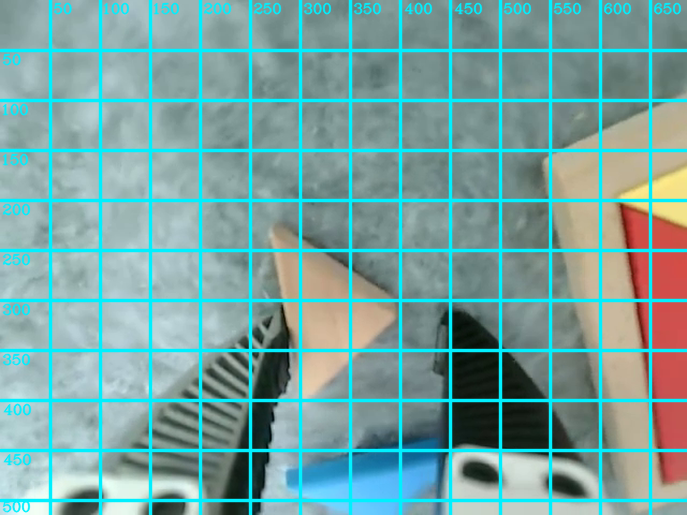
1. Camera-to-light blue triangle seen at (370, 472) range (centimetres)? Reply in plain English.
The z-distance from the camera to the light blue triangle seen at (370, 472) is 13.3 cm.
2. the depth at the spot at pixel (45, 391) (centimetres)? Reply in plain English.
From the lens, the spot at pixel (45, 391) is about 12.2 cm away.
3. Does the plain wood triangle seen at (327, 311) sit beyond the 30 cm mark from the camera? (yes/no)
no
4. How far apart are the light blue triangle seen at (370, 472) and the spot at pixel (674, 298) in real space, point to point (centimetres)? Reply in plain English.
A string stretched from the light blue triangle seen at (370, 472) to the spot at pixel (674, 298) would measure 8.6 cm.
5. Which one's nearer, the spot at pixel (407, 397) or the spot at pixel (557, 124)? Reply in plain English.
Comparing the spot at pixel (407, 397) and the spot at pixel (557, 124), the smaller distance from the camera belongs to the spot at pixel (557, 124).
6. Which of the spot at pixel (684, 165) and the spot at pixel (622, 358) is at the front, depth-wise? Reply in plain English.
Between the spot at pixel (684, 165) and the spot at pixel (622, 358), the one that comes first in depth is the spot at pixel (684, 165).
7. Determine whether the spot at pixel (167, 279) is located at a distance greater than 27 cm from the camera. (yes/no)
no
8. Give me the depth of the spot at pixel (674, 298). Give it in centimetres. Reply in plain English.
Along the camera's viewing axis, the spot at pixel (674, 298) is 10.9 cm out.
